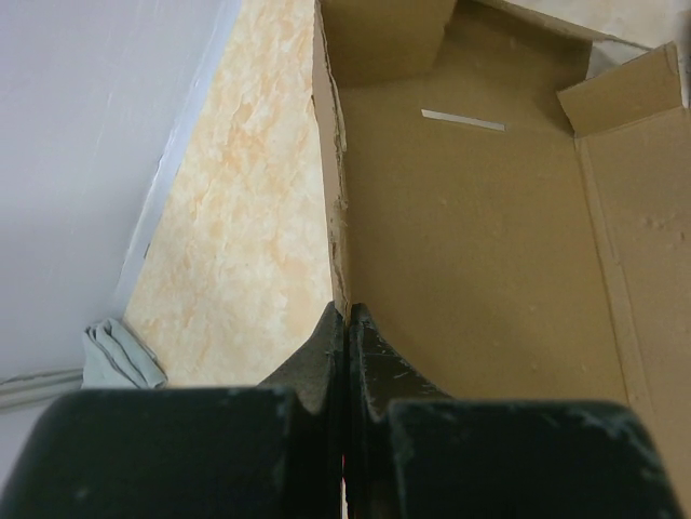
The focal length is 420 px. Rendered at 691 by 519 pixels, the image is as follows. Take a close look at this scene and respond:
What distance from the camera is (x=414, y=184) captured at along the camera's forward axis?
0.741ft

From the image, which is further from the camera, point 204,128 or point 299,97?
point 204,128

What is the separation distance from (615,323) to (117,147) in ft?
1.829

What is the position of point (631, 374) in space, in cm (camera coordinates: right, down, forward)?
(16.6, 6.8, 24.7)

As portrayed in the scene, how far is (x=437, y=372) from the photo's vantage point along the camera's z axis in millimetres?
207

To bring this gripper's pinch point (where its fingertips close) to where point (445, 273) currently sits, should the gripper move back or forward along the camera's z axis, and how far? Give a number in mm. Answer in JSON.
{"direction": "forward", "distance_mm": 74}

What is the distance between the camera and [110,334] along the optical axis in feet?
1.989

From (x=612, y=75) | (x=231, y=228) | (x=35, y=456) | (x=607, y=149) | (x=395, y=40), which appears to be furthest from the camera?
(x=231, y=228)

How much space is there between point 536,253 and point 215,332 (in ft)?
1.255

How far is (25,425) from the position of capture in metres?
0.597

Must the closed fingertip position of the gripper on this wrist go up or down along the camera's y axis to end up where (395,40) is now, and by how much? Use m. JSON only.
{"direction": "up", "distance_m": 0.127}

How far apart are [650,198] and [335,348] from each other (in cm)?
23.7

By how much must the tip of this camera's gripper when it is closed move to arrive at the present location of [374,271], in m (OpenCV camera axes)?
(0.010, -0.013, 0.057)

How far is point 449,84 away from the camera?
24.0 centimetres

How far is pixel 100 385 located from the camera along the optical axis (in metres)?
0.600

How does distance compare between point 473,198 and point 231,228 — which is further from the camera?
point 231,228

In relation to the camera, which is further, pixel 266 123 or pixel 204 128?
pixel 204 128

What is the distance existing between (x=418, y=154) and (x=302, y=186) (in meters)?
0.209

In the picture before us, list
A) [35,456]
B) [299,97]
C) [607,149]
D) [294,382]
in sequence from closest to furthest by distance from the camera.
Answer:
[35,456]
[294,382]
[607,149]
[299,97]

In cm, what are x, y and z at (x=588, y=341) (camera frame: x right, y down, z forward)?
(14.2, 4.8, 24.9)

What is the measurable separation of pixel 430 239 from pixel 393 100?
0.256 ft

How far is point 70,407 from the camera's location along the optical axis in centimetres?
3.3

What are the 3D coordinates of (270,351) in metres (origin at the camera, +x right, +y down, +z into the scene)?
(-0.085, 0.096, 0.445)

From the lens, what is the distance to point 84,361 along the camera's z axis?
0.685m

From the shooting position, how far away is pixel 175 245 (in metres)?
0.556

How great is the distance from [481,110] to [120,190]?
0.496 metres

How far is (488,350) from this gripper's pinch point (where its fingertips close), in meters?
0.107
